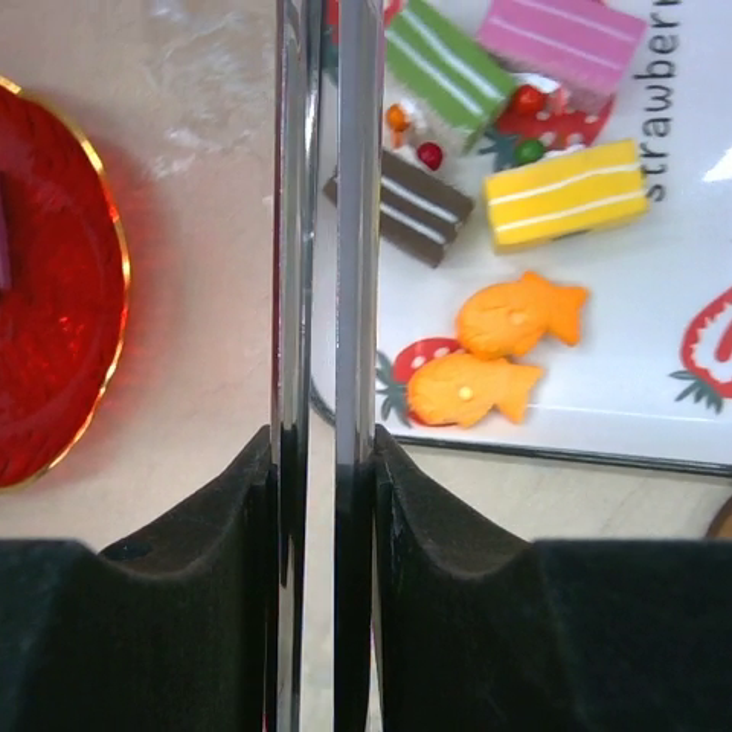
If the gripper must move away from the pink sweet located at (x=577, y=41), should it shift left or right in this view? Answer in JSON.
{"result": "left"}
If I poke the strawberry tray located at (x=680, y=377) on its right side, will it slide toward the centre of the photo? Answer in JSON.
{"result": "yes"}
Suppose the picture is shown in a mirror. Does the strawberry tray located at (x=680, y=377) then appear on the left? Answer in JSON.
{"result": "yes"}
